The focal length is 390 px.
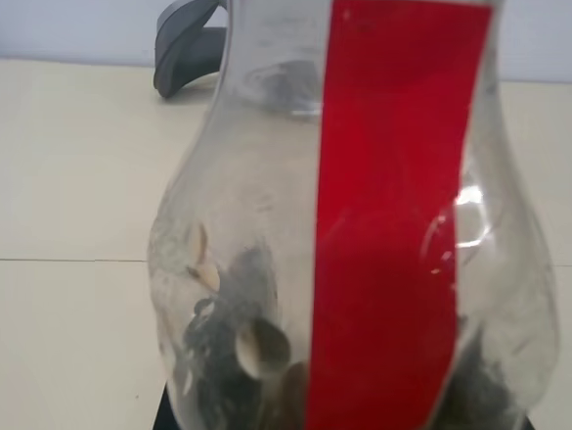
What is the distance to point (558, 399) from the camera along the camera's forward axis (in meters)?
0.155

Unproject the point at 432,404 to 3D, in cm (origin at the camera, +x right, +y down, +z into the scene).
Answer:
(2.6, 3.3, 6.7)

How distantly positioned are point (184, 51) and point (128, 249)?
0.847 feet

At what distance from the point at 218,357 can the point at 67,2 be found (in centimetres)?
54.4

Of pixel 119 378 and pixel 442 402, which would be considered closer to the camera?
pixel 442 402

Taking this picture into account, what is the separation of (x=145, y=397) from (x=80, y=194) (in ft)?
0.566

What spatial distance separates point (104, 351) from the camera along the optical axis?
165mm

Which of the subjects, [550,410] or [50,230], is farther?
[50,230]

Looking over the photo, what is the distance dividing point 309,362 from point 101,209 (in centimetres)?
20.0

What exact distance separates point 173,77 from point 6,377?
0.331 metres

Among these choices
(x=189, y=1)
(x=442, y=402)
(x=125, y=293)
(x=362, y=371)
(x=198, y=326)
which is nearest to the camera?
(x=442, y=402)

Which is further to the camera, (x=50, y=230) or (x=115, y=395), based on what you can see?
(x=50, y=230)

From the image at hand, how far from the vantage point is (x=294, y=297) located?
0.454 feet

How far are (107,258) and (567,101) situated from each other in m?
0.567

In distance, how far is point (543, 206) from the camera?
28.5cm

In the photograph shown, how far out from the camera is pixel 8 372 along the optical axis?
15.4 cm

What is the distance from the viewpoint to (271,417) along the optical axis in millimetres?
60

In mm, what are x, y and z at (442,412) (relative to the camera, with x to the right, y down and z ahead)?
(25, 31, 60)

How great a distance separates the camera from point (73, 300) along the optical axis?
18.8 centimetres

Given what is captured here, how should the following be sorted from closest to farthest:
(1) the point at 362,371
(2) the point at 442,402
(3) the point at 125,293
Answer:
(2) the point at 442,402, (1) the point at 362,371, (3) the point at 125,293

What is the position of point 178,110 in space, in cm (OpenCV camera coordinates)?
(-11.2, -10.9, 40.5)

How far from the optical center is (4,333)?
0.170 metres

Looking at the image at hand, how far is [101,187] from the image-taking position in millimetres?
278
